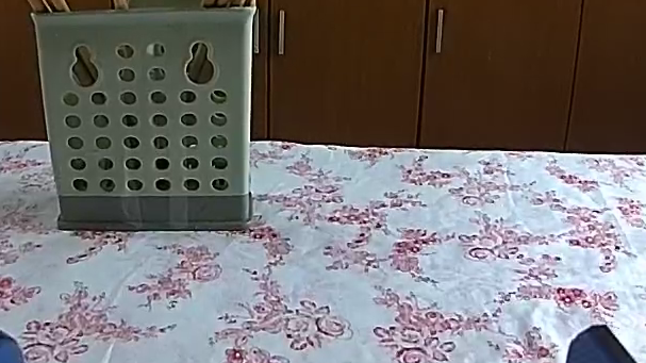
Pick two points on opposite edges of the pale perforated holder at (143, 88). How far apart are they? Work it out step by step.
Physical size ≈ 12.6 cm
Edge pixels: (45, 109), (250, 109)
Size in pixels = 250 − 45 = 205 px
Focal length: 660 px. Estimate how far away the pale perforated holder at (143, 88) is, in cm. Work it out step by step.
Distance from the camera = focal length × physical size ÷ size in pixels = 660 × 12.6 ÷ 205 = 40.6 cm
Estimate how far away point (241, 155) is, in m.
0.402
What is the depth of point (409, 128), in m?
1.634
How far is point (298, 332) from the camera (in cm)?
31.6
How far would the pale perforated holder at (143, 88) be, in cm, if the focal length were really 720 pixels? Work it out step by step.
Distance from the camera = focal length × physical size ÷ size in pixels = 720 × 12.6 ÷ 205 = 44.3 cm
